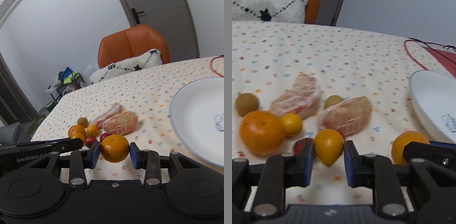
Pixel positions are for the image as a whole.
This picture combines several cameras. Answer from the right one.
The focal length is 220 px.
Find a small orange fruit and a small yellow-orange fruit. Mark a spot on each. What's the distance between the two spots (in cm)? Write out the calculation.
Small orange fruit: at (291, 125), depth: about 21.6 cm
Small yellow-orange fruit: at (328, 145), depth: about 14.5 cm
Difference across the image: about 3.8 cm
Depth difference = 21.6 - 14.5 = 7.1 cm
Distance = sqrt(difference across the image^2 + depth difference^2) = sqrt(3.8^2 + 7.1^2) = 8.1 cm
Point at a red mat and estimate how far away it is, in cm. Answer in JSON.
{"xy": [445, 56], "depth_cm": 60.6}
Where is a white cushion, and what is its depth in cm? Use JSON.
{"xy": [241, 11], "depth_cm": 63.8}
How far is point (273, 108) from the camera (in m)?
0.241
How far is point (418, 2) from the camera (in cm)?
115.5
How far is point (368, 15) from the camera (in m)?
1.610
